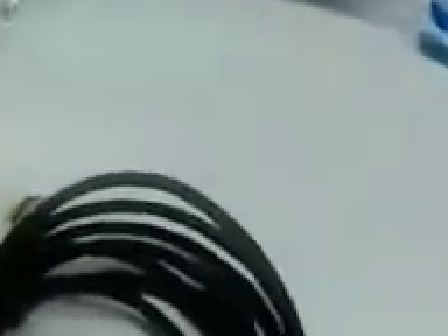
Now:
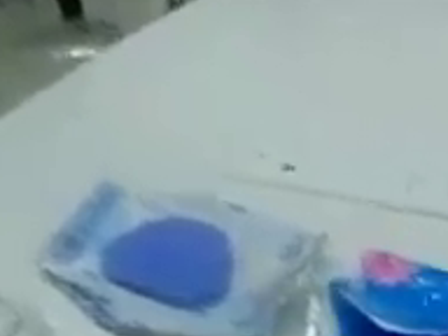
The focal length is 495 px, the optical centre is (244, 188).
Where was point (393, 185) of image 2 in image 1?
out of view
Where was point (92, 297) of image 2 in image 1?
out of view
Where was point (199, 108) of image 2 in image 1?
out of view
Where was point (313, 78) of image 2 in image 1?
out of view
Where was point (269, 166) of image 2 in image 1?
out of view
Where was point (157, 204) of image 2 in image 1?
out of view
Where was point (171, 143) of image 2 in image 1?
out of view
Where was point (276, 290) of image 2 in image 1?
out of view
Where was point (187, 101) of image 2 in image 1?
out of view
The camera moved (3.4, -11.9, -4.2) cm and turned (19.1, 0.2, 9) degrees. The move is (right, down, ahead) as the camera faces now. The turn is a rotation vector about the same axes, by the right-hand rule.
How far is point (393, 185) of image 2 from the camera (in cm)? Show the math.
Same point in image 1: out of view, so can't triangulate
Depth by eye ~ 39.4 cm
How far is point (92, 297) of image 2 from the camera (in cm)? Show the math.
Same point in image 1: out of view, so can't triangulate
Depth by eye ~ 34.5 cm
